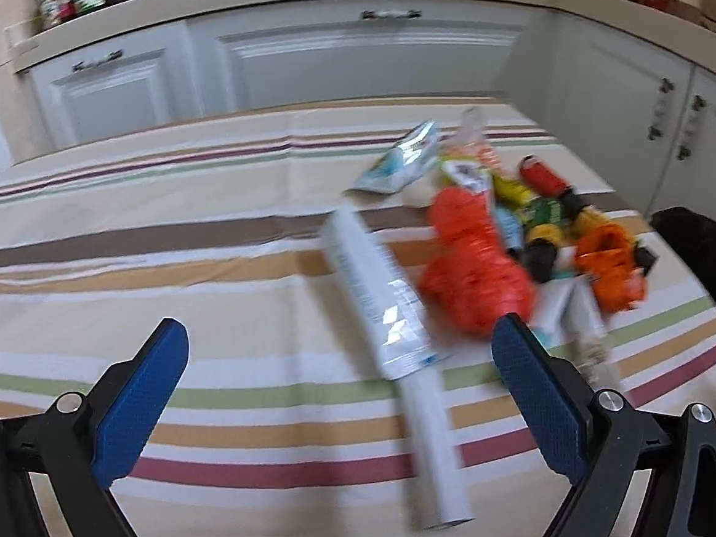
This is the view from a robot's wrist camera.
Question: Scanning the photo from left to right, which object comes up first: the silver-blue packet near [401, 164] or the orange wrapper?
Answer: the silver-blue packet

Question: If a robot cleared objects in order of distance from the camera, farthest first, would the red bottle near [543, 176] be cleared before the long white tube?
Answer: yes

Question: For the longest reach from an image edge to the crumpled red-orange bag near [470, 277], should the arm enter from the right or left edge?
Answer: left

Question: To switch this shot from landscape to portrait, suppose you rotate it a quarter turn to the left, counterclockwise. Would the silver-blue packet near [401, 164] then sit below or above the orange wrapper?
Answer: below

